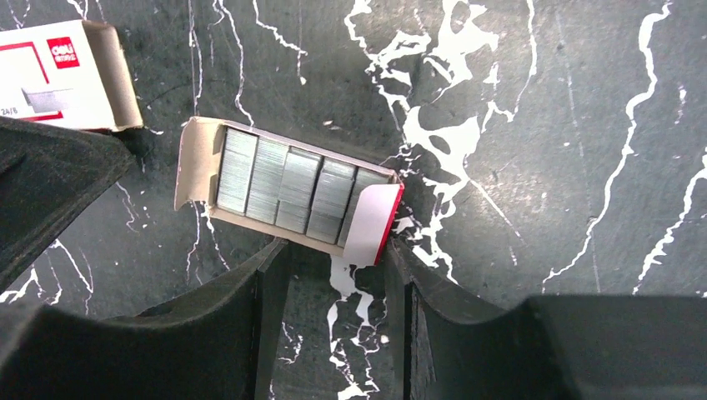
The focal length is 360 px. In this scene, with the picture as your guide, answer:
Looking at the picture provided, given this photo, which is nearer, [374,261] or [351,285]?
[374,261]

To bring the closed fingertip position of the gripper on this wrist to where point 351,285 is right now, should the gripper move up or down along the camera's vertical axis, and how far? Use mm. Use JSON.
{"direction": "down", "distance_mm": 19}

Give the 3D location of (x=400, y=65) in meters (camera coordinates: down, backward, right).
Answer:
(-0.049, -0.127, 0.016)

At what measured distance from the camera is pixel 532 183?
0.14 m

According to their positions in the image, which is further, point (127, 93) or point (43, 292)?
point (43, 292)

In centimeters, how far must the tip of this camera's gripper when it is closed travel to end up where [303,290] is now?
3.2

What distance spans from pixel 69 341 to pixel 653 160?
165mm

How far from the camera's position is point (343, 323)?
0.17 meters

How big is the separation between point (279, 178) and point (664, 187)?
5.54 inches

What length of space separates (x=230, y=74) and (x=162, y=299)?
0.12 meters

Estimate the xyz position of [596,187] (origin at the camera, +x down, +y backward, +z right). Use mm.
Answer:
(-6, -132, 90)

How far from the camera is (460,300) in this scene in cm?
8.2

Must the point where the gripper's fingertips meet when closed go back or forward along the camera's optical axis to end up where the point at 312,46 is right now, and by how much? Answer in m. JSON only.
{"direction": "back", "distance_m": 0.020}

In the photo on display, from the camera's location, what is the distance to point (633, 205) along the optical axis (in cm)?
13.3

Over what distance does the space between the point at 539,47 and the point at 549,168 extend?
0.04 meters

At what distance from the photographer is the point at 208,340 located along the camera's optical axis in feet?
0.22

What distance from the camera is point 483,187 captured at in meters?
0.14

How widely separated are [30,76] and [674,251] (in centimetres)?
24.9

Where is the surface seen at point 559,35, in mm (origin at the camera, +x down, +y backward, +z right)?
(-55, -117, 67)

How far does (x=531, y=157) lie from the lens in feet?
0.43

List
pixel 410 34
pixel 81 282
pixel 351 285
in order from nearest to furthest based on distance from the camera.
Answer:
pixel 410 34, pixel 351 285, pixel 81 282

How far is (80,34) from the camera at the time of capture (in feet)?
0.40

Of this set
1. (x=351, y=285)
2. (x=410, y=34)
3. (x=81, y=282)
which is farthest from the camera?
(x=81, y=282)

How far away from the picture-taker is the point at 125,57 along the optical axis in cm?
14.0

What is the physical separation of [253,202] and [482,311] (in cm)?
10.1

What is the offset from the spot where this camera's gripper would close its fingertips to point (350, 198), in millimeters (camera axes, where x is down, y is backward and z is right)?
(-19, 13, 7)

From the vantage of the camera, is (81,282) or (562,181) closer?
(562,181)
